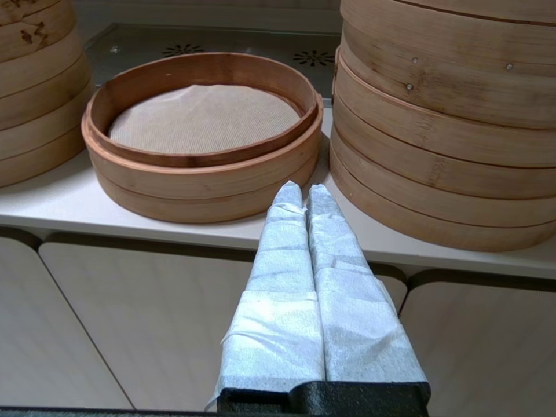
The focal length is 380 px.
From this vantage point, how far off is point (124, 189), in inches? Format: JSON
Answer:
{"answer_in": 15.0}
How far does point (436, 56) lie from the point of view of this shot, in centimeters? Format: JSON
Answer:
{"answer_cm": 26.7}
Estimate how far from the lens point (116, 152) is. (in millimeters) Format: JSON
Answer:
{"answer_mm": 358}
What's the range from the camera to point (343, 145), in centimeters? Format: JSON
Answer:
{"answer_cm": 38.7}
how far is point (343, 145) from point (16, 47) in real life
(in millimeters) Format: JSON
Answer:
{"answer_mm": 349}
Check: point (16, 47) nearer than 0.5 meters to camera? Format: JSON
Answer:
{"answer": true}
